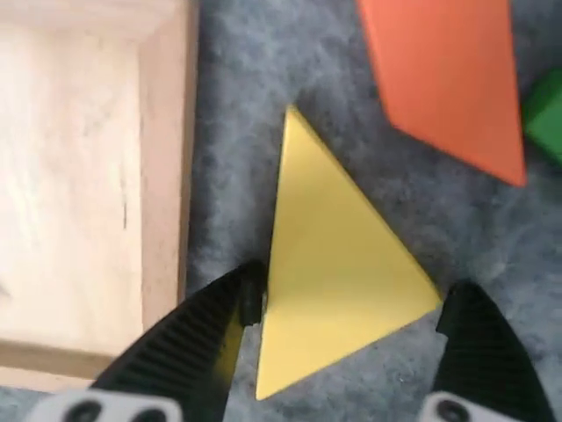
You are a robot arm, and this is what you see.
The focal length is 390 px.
Check: the flat yellow triangle at (338,255) nearer than 7cm to camera? Reply YES or NO.
NO
From the camera's point of view, is the spot at pixel (29,278) more than 30cm away? Reply YES or NO.
NO
Which is farther from the spot the photo was taken from, the spot at pixel (502,291) or the spot at pixel (371,65)? Answer in a sentence.
I'd go with the spot at pixel (502,291).
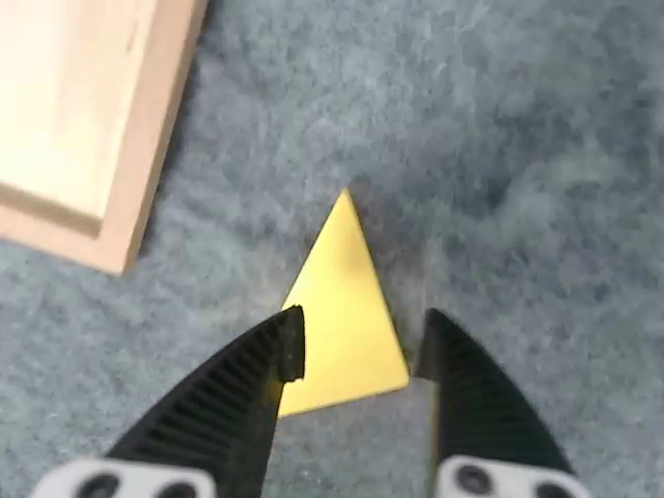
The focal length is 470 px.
Check: the yellow triangle at (348,281) nearer than 8cm to camera? Reply YES or NO.
NO
From the camera's point of view, is the spot at pixel (191,310) more than 9.4cm away? Reply YES or NO.
YES
Which is farther from the spot the photo was taken from, the spot at pixel (169,355) or the spot at pixel (285,100)? Answer in a sentence.
I'd go with the spot at pixel (169,355).
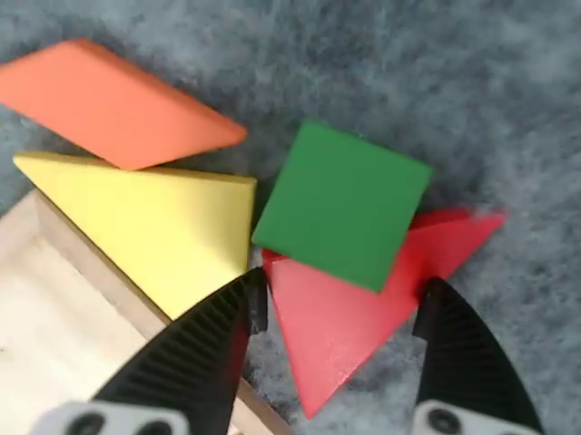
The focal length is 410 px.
Check: the yellow triangle at (163,227) nearer than 7.6cm to camera? Reply YES or NO.
NO
From the camera's point of view, is the spot at pixel (334,101) more than 20cm away? Reply YES or NO.
NO
Which is farther from the spot the photo was taken from, the green square at (343,205) or the red triangle at (345,344)? Answer in a sentence.
I'd go with the red triangle.
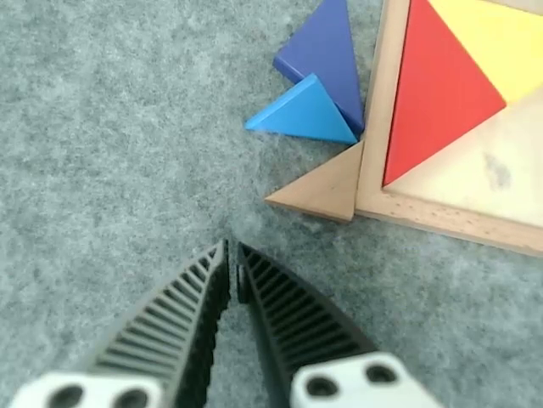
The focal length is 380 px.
Check: the tan triangle at (327,186) nearer than 6.8cm to camera? Reply YES or NO.
NO
From the camera's point of view, is the spot at pixel (289,50) more than 7.8cm away? Reply YES or NO.
YES
